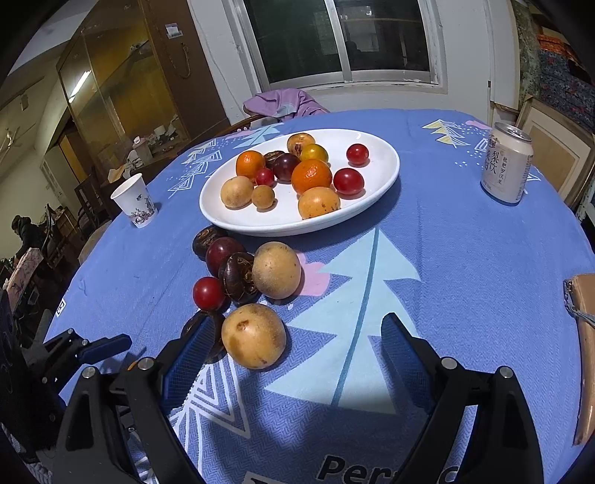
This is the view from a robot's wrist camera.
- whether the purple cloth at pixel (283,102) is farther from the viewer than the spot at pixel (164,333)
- Yes
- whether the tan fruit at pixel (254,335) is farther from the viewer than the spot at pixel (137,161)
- No
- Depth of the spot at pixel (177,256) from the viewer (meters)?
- Around 0.259 m.
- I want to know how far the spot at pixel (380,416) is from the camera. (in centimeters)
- About 10.7 cm.
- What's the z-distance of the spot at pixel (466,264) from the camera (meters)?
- 0.161 m, roughly.
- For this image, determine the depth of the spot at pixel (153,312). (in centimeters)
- Looks like 20.5 cm.
